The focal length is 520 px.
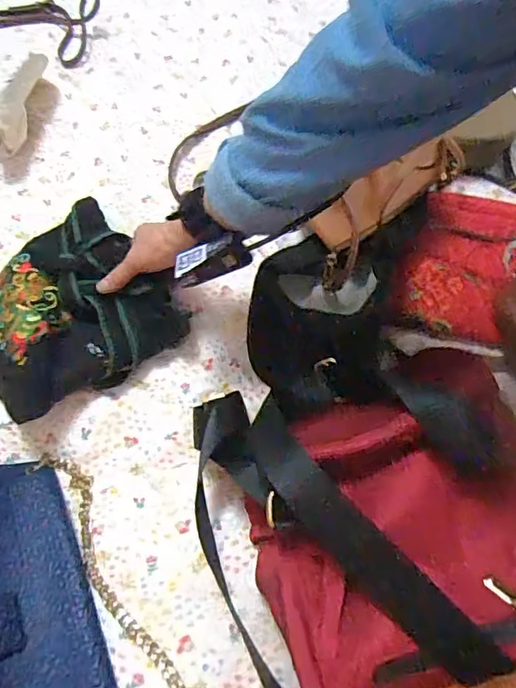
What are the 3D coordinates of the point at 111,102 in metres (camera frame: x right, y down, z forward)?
(-0.216, -0.358, 0.700)

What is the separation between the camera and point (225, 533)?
20.58 inches

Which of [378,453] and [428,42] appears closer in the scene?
[428,42]

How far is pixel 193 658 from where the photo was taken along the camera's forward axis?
479mm

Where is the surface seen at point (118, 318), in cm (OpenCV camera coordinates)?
(-16.2, -3.1, 58.5)

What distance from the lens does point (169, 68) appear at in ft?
2.375

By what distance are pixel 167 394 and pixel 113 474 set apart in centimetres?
9.8

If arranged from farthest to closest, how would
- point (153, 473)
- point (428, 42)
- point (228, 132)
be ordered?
1. point (228, 132)
2. point (153, 473)
3. point (428, 42)

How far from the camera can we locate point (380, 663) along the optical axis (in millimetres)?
422

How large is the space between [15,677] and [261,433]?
0.275 meters

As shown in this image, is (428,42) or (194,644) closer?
(428,42)

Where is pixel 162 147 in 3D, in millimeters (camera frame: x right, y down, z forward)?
(-134, -277, 685)

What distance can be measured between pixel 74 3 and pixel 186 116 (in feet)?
0.979

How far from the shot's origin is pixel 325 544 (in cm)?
46.8

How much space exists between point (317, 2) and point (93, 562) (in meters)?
0.850

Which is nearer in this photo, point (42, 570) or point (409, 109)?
point (409, 109)

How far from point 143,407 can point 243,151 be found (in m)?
0.313

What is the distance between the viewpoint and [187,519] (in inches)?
20.95

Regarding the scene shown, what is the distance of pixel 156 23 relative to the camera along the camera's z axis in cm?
74.7

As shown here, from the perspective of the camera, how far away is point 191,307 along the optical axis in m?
0.613

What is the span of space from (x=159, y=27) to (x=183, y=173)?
279 millimetres

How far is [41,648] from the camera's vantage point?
1.520 ft

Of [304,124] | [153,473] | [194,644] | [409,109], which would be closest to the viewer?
[409,109]
